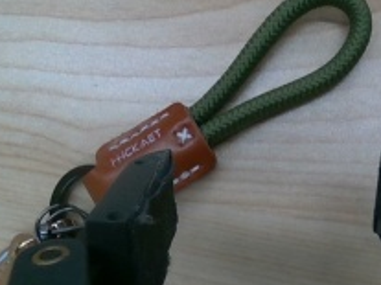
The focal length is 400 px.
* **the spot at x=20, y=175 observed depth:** 144 mm
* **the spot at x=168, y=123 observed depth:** 124 mm
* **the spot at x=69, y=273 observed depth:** 65 mm
